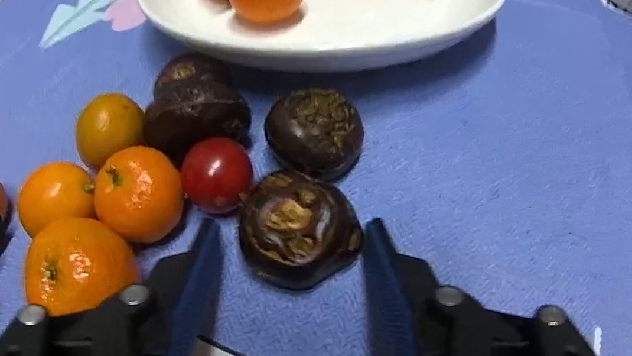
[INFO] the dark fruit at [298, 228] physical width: 39 mm
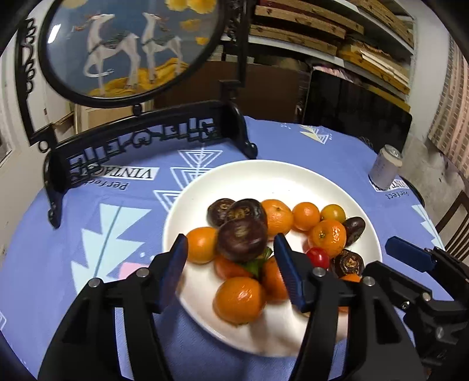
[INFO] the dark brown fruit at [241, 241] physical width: 39 mm
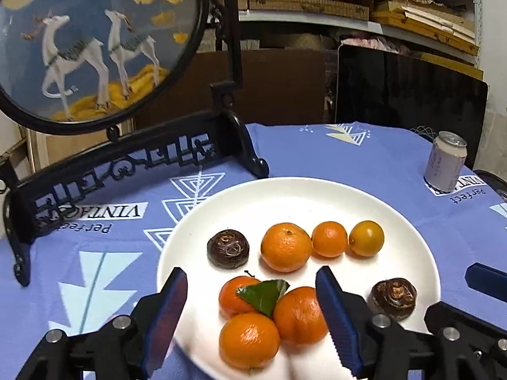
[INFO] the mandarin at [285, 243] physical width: 44 mm
